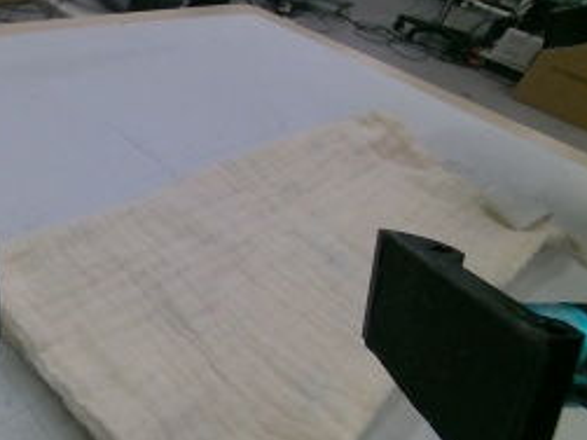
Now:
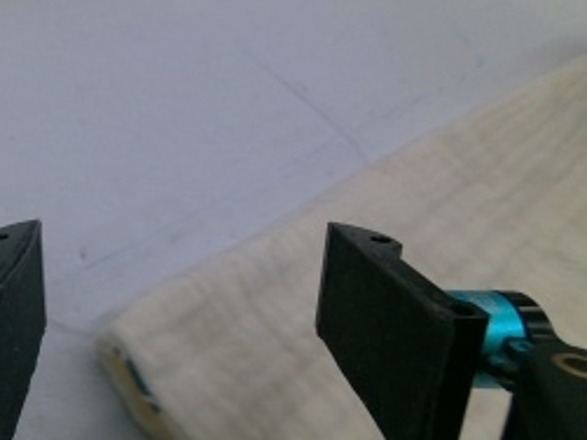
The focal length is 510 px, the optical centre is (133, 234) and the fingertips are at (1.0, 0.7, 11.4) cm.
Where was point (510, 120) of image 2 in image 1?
[277, 154]
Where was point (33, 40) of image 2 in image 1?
out of view
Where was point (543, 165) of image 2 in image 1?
[298, 181]
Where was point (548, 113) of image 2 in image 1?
[307, 151]
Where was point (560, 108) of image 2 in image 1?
[317, 148]
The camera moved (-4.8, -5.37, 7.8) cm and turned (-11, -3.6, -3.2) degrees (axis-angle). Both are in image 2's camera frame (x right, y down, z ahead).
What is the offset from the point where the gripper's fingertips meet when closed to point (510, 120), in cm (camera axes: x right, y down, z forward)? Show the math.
Match in image 1: (277, 154)
Lens distortion: small
Without the rotation = (277, 154) rotated by (11, 3.6, 3.2) degrees = (328, 56)
Disparity in x = 328 - 510 = -182 px
Pixels from centre = 328 - 133 = 195 px
Depth = (focal length · move right - pixels from centre · move ahead) / disparity = (510 · (-4.8) - 195 · 7.8) / (-182) = (-2448 - 1521) / (-182) = -3969 / (-182) = 21.8 cm
Right of the camera ≈ 16.3 cm
Down from the camera ≈ -4.9 cm
Offset = (right, down, depth) - fingertips = (16.3, -4.9, 21.8) - (1.0, 0.7, 11.4) = (15.3, -5.6, 10.4) cm
Between the fingers? no
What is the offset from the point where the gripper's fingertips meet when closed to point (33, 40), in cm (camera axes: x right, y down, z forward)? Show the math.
Match in image 1: out of view, so can't triangulate
Depth by eye ≈ 20.8 cm
Right of the camera = (x - centre x) · depth / focal length = (33 - 133) · 20.8 / 510 = -4.1 cm
Down from the camera = (y - centre y) · depth / focal length = (40 - 234) · 20.8 / 510 = -7.9 cm
Offset = (right, down, depth) - fingertips = (-4.1, -7.9, 20.8) - (1.0, 0.7, 11.4) = (-5.1, -8.6, 9.4) cm
Between the fingers? no
